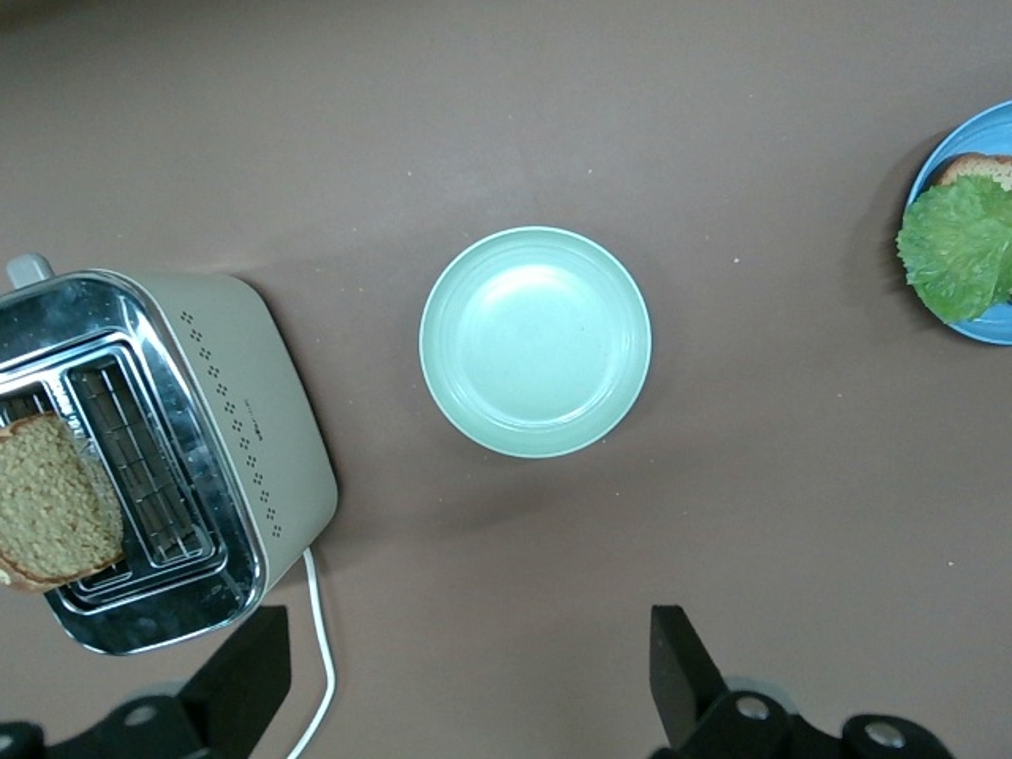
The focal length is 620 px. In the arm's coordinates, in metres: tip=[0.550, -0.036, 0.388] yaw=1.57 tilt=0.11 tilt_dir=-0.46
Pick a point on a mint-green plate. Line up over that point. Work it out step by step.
Mint-green plate: at (535, 323)
Going straight down, the gripper lands at: (520, 374)
Offset right in the picture ≈ 0.014 m
Offset up in the picture ≈ 0.046 m
Picture right, in the arm's axes = (cos(yaw), sin(yaw)) = (cos(1.57), sin(1.57)) = (0.001, 1.000)
Picture up, in the arm's axes = (-sin(yaw), cos(yaw)) = (-1.000, 0.001)
Move = offset right × picture right + offset up × picture up = 0.014 × (0.001, 1.000) + 0.046 × (-1.000, 0.001) = (-0.046, 0.014) m
Target = tip + move = (0.550, -0.036) + (-0.046, 0.014) = (0.504, -0.022) m
Distance to move = √((-0.046)² + 0.014²) = 0.048 m
Lined up before the move (within 0.02 m)? 0.048 ≥ 0.02, so no
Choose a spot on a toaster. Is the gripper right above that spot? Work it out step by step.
Toaster: at (166, 372)
Going straight down, the gripper lands at: (520, 374)
Offset right in the picture ≈ -0.212 m
Offset up in the picture ≈ 0.036 m
Picture right, in the arm's axes = (cos(yaw), sin(yaw)) = (cos(1.57), sin(1.57)) = (0.001, 1.000)
Picture up, in the arm's axes = (-sin(yaw), cos(yaw)) = (-1.000, 0.001)
Move = offset right × picture right + offset up × picture up = -0.212 × (0.001, 1.000) + 0.036 × (-1.000, 0.001) = (-0.036, -0.212) m
Target = tip + move = (0.550, -0.036) + (-0.036, -0.212) = (0.514, -0.248) m
Distance to move = √((-0.036)² + (-0.212)²) = 0.215 m
Lined up (within 0.02 m)? 0.215 ≥ 0.02, so no
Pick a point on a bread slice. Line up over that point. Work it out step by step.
Bread slice: at (60, 517)
Going straight down, the gripper lands at: (520, 374)
Offset right in the picture ≈ -0.285 m
Offset up in the picture ≈ -0.054 m
Picture right, in the arm's axes = (cos(yaw), sin(yaw)) = (cos(1.57), sin(1.57)) = (0.001, 1.000)
Picture up, in the arm's axes = (-sin(yaw), cos(yaw)) = (-1.000, 0.001)
Move = offset right × picture right + offset up × picture up = -0.285 × (0.001, 1.000) + (-0.054) × (-1.000, 0.001) = (0.054, -0.285) m
Target = tip + move = (0.550, -0.036) + (0.054, -0.285) = (0.604, -0.321) m
Distance to move = √(0.054² + (-0.285)²) = 0.290 m
Lined up before the move (within 0.02 m)? 0.290 ≥ 0.02, so no
